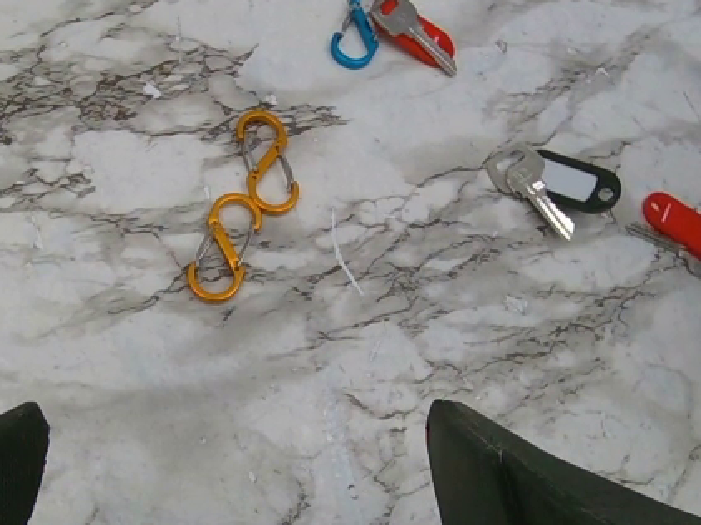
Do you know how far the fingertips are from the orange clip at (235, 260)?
Around 136mm, I'd say.
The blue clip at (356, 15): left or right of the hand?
Should be right.
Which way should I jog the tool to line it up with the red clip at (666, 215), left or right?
Hmm, right.
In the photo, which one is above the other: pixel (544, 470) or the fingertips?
In the photo, the fingertips are above pixel (544, 470).
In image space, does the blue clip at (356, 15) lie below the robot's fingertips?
No.
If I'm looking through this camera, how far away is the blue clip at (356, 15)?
Its depth is about 324mm.
